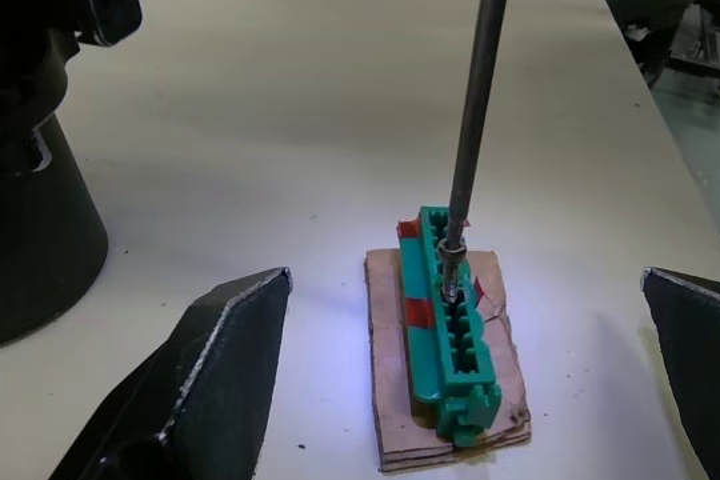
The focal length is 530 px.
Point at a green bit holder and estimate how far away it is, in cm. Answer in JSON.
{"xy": [451, 368], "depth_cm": 8.8}
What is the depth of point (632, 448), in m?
0.094
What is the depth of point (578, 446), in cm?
9.4
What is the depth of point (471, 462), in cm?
9.0
